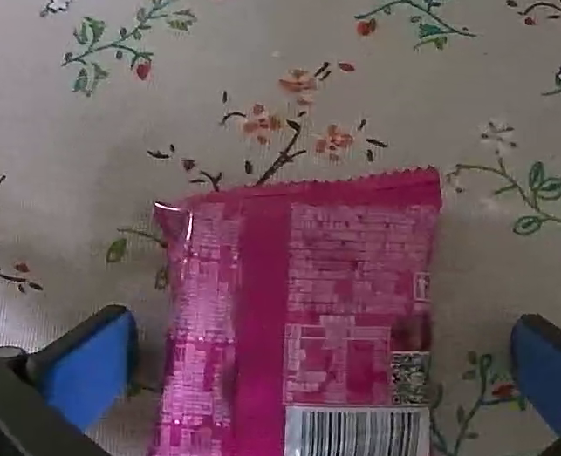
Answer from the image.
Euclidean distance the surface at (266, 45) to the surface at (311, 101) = 2 centimetres.
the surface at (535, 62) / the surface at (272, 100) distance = 8 centimetres.
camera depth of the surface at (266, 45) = 18 centimetres.
